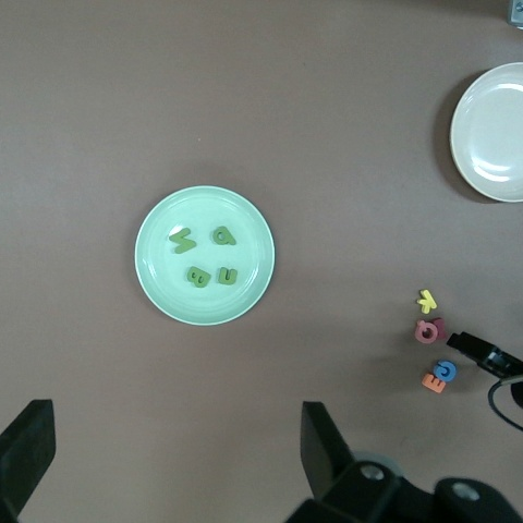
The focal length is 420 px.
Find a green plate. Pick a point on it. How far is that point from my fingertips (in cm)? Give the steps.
Where the fingertips would meet: pixel (177, 425), depth ≈ 16.4 cm
Green plate: pixel (204, 245), depth ≈ 62.3 cm
Forward = object depth - fingertip depth = 62.3 - 16.4 = 45.9 cm
Right of the fingertips ≈ 1.1 cm
Down from the fingertips ≈ -9.2 cm
Distance = √(forward² + right² + down²) = √(45.9² + 1.1² + (-9.2)²) = 46.8 cm
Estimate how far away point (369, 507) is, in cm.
9.1
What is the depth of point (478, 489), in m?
0.094
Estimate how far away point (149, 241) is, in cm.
61.2
